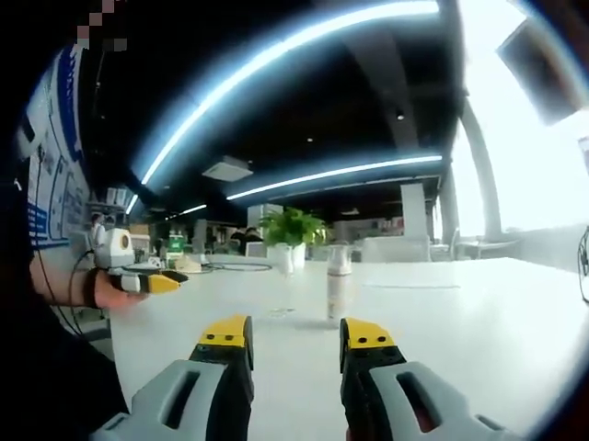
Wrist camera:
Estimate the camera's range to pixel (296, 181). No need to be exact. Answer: It's about 4.4 m away.
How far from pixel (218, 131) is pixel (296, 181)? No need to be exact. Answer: 2.2 m
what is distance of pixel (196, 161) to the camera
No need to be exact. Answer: Close to 3.5 m.
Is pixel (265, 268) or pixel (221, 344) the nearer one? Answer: pixel (221, 344)
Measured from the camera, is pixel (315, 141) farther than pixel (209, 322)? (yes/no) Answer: yes
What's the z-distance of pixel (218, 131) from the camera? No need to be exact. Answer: Somewhere near 2.7 m.
